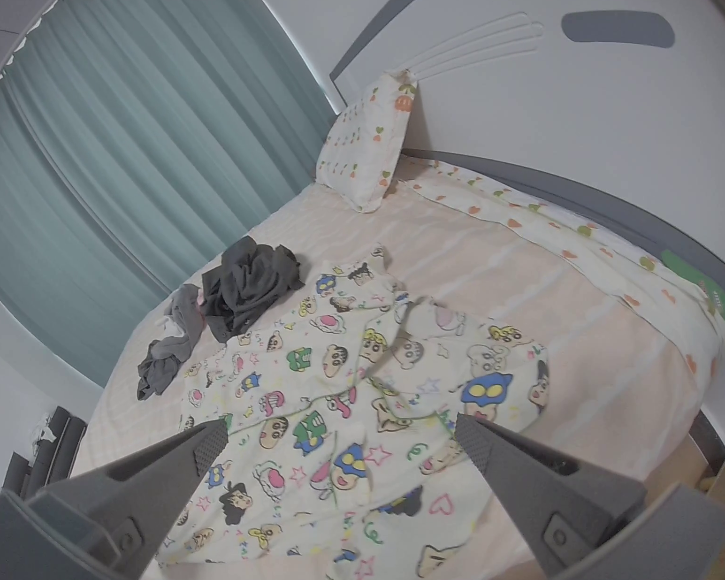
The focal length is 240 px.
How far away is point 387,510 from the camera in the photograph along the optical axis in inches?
6.76

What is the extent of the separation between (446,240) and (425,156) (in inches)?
19.49

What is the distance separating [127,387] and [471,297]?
1184 millimetres

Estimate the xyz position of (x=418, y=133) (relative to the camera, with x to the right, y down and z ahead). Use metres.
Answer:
(0.185, -0.489, 0.689)

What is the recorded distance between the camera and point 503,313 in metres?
0.278

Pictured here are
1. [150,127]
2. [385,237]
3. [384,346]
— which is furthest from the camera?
[150,127]

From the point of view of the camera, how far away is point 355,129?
2.374ft

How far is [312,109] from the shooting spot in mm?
1299

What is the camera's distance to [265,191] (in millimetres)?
1412

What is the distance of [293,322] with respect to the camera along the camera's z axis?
416mm

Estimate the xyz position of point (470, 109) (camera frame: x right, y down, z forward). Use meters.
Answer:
(0.244, -0.393, 0.443)

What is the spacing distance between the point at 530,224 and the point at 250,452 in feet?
1.712

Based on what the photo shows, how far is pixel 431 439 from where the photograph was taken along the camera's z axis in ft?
0.655

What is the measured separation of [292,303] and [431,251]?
29.7 centimetres

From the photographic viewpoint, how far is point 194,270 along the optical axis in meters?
1.461

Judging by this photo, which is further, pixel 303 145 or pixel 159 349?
pixel 303 145

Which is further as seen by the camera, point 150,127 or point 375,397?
point 150,127

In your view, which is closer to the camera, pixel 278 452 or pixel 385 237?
pixel 278 452

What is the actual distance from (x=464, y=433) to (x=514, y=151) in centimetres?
54.2

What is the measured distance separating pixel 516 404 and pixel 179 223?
1.791 metres

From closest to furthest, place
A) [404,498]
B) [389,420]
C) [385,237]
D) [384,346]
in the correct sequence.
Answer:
[404,498], [389,420], [384,346], [385,237]

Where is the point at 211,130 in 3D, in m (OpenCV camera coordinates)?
(-0.852, -0.951, 1.105)

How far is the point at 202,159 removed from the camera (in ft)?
3.829
